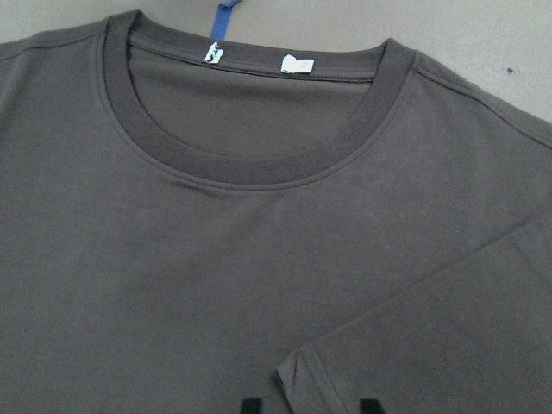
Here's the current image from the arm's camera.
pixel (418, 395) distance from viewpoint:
18.8 cm
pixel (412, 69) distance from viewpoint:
24.6 cm
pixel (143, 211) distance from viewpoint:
22.7 cm
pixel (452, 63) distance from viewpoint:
25.0 cm
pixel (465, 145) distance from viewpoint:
23.0 cm
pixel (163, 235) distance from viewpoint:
22.1 cm
